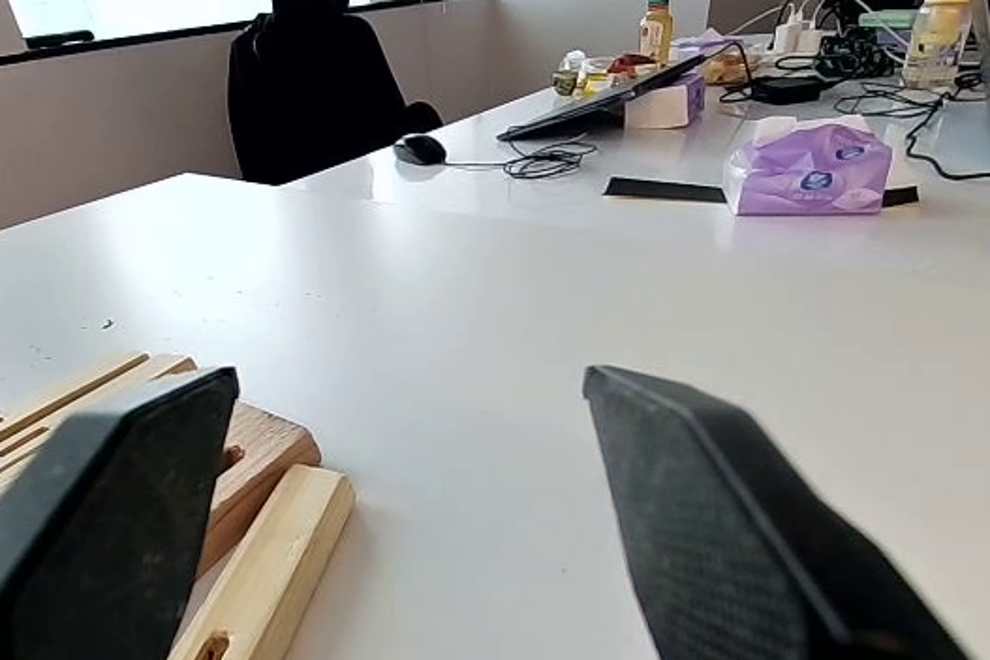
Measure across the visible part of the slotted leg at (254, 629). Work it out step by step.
Actual span ~ 3.9 cm
Edge pixels: (201, 605), (290, 646)
Span in pixels = sqrt((290 - 201)**2 + (646 - 605)**2) = 98 px
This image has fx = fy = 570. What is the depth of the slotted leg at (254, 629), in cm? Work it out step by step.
Depth = focal length * actual span / span in pixels = 570 * 3.9 / 98 = 22.7 cm
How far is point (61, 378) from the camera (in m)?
0.447
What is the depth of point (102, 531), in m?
0.066
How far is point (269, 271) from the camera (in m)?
0.586
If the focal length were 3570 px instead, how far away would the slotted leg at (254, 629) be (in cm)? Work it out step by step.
Depth = focal length * actual span / span in pixels = 3570 * 3.9 / 98 = 142.1 cm
